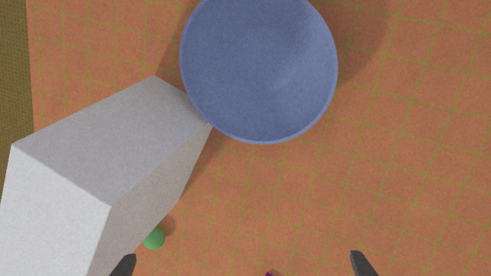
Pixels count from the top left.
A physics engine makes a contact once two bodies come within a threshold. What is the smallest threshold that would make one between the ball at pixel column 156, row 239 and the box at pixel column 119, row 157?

about 5.1 cm

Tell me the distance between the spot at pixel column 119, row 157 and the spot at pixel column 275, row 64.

about 19.8 cm

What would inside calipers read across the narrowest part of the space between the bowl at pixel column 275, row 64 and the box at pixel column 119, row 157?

about 0.6 cm

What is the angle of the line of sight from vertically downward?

about 29 deg

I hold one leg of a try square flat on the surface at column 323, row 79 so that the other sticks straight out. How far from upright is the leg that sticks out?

about 46 deg

